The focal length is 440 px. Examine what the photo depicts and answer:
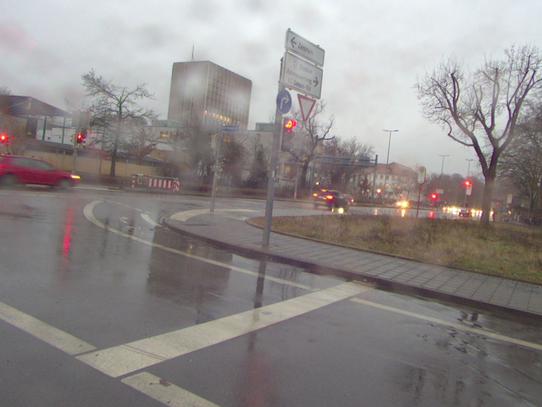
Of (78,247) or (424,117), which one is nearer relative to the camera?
(78,247)

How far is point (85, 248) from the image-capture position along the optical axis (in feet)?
27.7

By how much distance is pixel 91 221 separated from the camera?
12.7 meters

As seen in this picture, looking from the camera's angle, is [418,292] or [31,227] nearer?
[418,292]

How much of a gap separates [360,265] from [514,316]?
10.6 feet

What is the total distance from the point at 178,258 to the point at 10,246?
2.86 m

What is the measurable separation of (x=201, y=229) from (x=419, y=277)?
6403 mm

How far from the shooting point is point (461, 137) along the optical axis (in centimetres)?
2411

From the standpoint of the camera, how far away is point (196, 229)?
42.4 ft

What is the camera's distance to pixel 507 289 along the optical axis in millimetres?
8852

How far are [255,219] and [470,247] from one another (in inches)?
295

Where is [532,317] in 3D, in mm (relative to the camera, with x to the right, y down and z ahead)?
(4326, 1800, 7132)

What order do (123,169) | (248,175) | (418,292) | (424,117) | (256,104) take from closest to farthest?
(418,292)
(256,104)
(424,117)
(123,169)
(248,175)

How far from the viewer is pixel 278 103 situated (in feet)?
35.7

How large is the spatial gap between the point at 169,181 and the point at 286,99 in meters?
22.0

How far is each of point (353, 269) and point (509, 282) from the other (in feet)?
11.9

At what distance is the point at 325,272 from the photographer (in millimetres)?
9168

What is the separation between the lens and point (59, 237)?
31.1ft

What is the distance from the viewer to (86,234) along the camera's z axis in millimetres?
10266

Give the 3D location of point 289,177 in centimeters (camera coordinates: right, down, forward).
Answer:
(285, -385, 6792)

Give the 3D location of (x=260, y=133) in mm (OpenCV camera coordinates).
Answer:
(-254, -1740, 11278)

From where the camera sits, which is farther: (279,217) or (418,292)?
(279,217)

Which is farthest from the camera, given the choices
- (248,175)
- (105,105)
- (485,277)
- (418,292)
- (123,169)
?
(248,175)
